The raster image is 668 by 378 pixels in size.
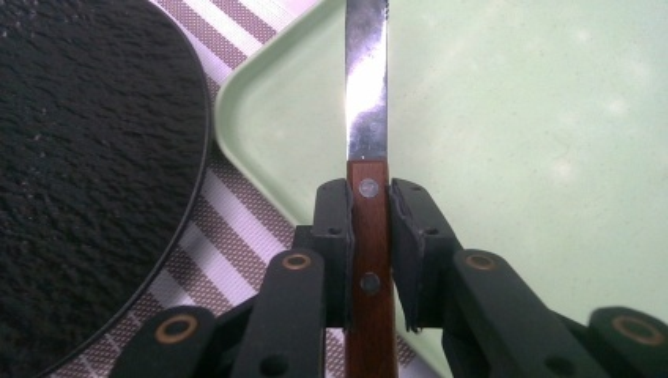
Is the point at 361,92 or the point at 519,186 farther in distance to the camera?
the point at 519,186

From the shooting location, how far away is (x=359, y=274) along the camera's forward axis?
8.9cm

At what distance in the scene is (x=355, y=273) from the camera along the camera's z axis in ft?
0.293

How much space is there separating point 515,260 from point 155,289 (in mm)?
161

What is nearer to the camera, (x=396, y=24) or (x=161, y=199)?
(x=161, y=199)

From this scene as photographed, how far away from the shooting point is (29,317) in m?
0.138

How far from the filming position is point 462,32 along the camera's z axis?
0.603 ft

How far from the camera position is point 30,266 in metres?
0.149

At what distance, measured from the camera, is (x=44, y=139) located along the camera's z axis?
171 millimetres

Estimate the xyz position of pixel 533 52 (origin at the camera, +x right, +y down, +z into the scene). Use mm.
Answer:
(104, -72, 178)

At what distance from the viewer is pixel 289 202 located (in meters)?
0.159

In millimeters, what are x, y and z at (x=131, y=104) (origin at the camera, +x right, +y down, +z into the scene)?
(-101, -42, 169)

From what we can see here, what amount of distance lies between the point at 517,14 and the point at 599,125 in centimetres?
7.3

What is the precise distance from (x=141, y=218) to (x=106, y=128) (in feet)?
0.184

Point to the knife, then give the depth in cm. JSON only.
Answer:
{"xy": [367, 118], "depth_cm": 10.0}

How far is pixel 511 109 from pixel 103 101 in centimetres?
20.6

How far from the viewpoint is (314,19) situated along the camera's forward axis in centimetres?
18.2

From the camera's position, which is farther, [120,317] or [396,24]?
[396,24]
